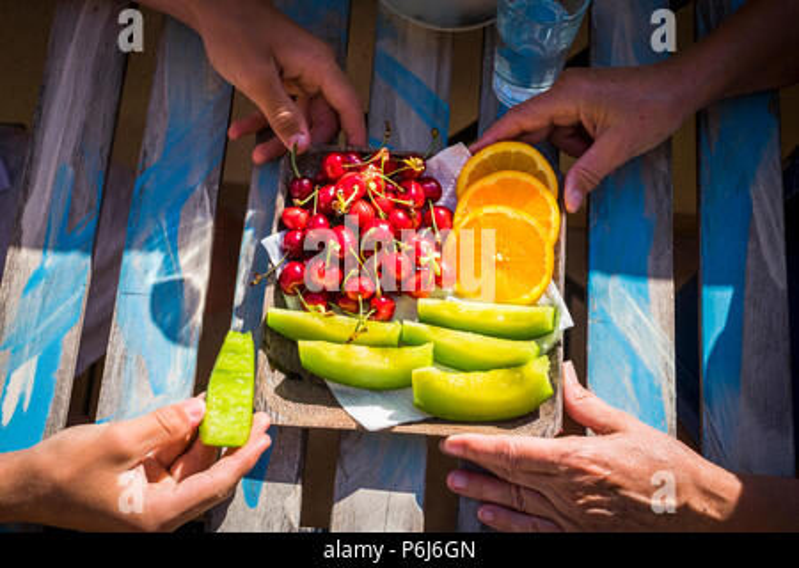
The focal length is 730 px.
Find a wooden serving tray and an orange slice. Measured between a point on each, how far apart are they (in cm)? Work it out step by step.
Wooden serving tray: at (320, 402), depth ≈ 47.7 cm
Orange slice: at (499, 256), depth ≈ 49.1 cm
Offset in the image plane ≈ 15.3 cm
Depth offset = 49.1 − 47.7 = 1.4 cm
Total distance = √(offset in the image plane² + depth offset²) = √(15.3² + 1.4²) = 15.4 cm
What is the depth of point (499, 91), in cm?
55.2
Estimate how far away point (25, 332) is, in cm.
51.1
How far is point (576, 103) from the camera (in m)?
0.51
